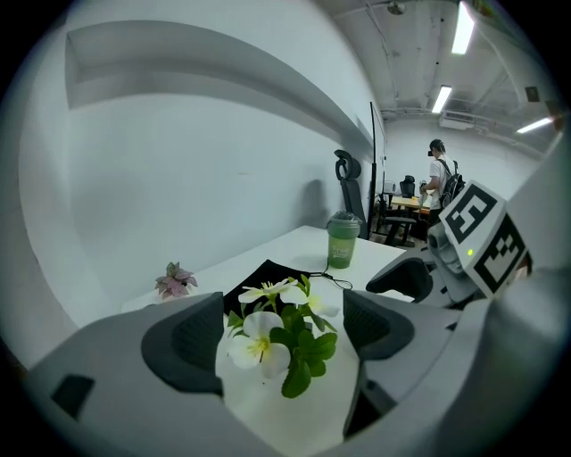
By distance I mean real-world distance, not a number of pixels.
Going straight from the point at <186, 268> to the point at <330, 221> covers 48.7 cm.
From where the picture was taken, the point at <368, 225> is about 118.8 cm away.
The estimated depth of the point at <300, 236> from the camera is 59.5 cm.
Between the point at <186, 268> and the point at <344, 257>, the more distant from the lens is the point at <186, 268>.
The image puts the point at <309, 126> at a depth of 71.0 cm.
